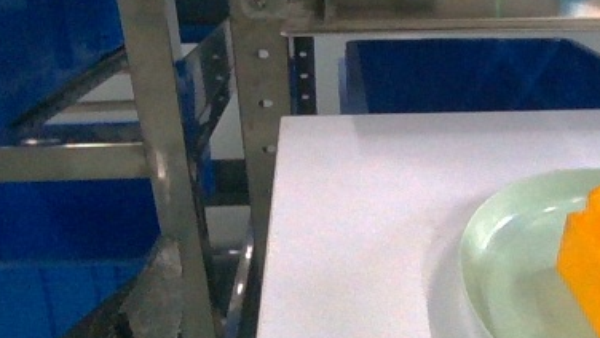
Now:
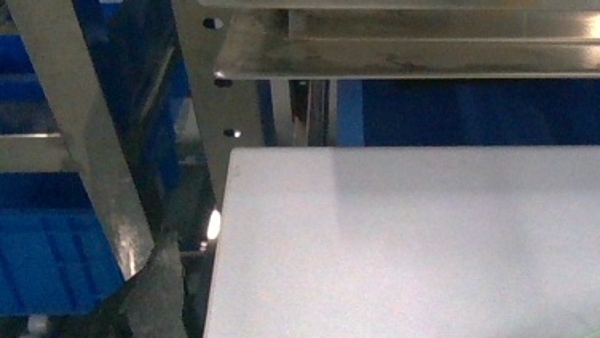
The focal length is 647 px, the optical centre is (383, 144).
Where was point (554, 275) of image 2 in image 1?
[511, 170]
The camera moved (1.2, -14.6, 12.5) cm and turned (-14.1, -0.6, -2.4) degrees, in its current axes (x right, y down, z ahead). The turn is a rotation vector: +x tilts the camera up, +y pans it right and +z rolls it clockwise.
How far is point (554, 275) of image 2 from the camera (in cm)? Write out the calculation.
Same point in image 1: (511, 170)
Lens distortion: small
Corrected for the turn = (511, 170) rotated by (14.1, 0.6, 2.4) degrees = (523, 14)
Disparity in y = 14 − 275 = -261 px
Pixels from centre = 14 − 144 = -130 px
Depth = (focal length × move down − pixels from centre × move ahead) ÷ disparity = (647 × (-14.6) − (-130) × 12.5) ÷ (-261) = (-9446.2 − (-1625)) ÷ (-261) = -7821.2 ÷ (-261) = 30.0 cm
